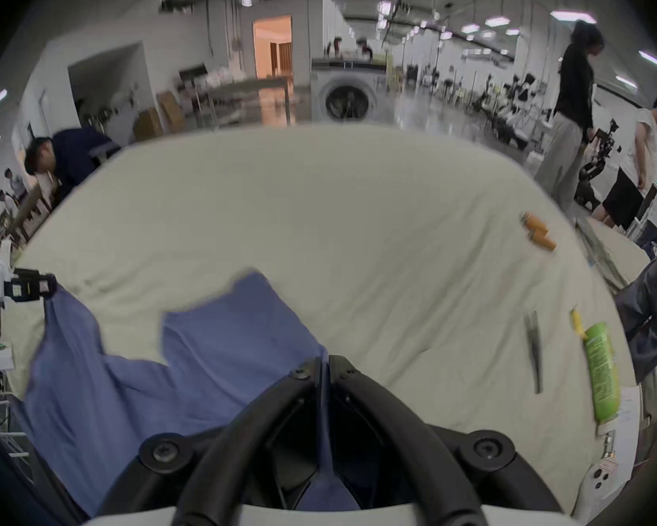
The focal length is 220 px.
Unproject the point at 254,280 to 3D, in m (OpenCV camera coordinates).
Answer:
(-0.092, 0.022, 0.267)

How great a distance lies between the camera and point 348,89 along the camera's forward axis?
1.417 metres

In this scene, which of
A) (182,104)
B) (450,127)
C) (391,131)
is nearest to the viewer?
(391,131)

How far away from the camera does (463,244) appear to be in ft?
1.012

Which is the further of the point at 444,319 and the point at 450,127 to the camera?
the point at 450,127

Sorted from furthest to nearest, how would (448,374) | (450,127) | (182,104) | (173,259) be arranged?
(182,104)
(450,127)
(173,259)
(448,374)

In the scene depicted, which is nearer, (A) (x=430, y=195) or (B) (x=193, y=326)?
(B) (x=193, y=326)

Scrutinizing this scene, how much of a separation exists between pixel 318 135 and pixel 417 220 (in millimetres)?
456

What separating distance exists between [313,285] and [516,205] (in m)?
0.517

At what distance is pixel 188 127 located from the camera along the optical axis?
345.0cm

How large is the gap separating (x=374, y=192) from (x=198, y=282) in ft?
1.079

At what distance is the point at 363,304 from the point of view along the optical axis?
24.8 centimetres

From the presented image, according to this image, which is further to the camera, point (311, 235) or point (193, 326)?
point (311, 235)

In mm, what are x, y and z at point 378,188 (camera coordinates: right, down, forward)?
(96, -142, 406)

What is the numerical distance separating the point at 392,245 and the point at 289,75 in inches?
72.62

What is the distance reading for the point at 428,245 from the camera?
307mm

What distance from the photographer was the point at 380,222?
1.111 ft

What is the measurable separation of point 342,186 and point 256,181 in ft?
0.584

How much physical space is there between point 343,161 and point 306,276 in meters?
0.333

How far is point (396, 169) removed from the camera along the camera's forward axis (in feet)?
1.516

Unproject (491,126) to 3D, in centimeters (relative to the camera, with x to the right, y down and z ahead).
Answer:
(372.9, -312.6, 358.8)

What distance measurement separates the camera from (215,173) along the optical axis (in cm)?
46.9

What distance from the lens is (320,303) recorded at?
250 mm
